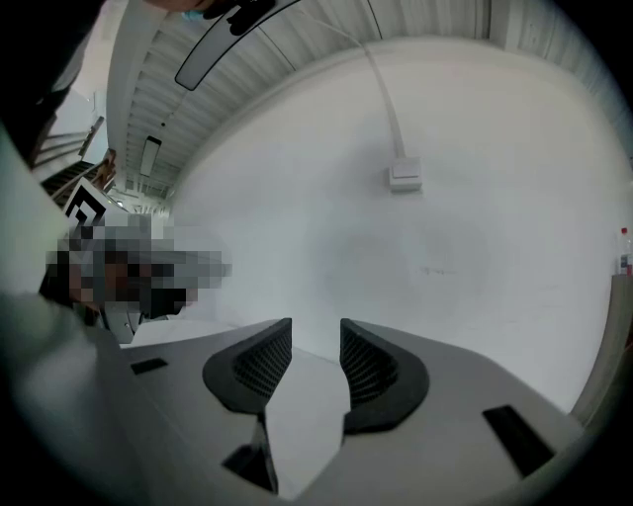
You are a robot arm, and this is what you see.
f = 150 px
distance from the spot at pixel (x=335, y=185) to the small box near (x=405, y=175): 22.3 cm.
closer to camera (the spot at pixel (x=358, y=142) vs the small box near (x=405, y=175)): The small box near (x=405, y=175).
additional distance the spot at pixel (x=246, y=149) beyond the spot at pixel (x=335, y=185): 29.0 cm.
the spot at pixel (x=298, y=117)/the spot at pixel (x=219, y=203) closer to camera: The spot at pixel (x=298, y=117).
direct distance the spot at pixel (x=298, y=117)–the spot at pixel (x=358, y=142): 40.6 cm.
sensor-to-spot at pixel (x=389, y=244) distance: 39.7 cm.
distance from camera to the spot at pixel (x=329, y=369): 39.4 cm.
